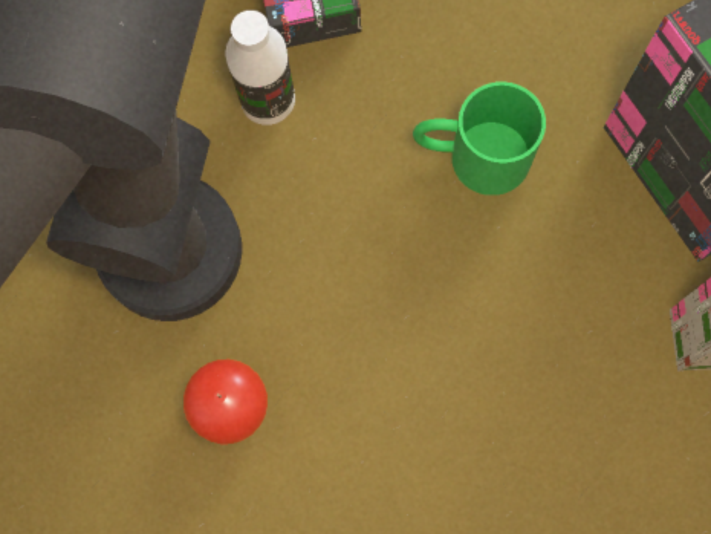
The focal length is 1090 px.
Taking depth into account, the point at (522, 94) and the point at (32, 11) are 52.9cm apart.
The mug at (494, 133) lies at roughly 99.0cm from the camera.
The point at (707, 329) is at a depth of 85.2cm.
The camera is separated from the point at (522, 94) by 91.5cm.
